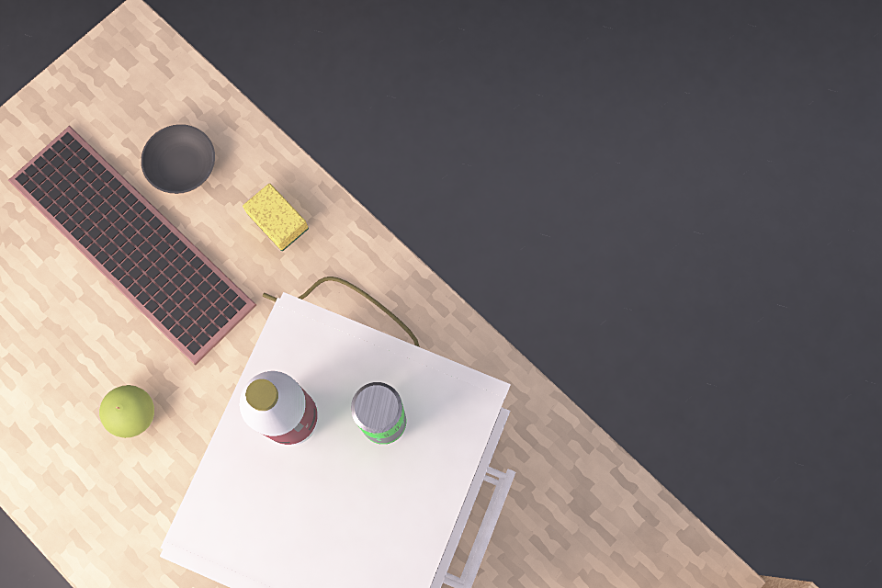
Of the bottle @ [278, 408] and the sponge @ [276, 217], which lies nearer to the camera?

bottle

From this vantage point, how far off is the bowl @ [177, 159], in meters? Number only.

1.51

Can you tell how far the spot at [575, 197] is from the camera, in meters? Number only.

2.44

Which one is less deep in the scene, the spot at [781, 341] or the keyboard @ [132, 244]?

keyboard @ [132, 244]

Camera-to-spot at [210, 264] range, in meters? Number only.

1.46

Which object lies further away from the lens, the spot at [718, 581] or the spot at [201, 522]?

spot at [718, 581]

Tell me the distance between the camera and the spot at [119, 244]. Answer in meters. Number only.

1.46

